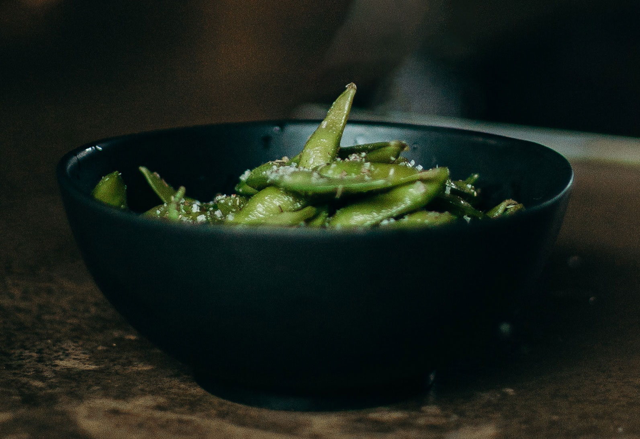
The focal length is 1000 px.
The longest visible dimension of the bowl rim is 142 millimeters.
Looking through the camera, the black ceramic bowl located at (311, 271) is about 272 millimeters away.
The depth of the upright green pod located at (328, 132) is 343 millimeters.
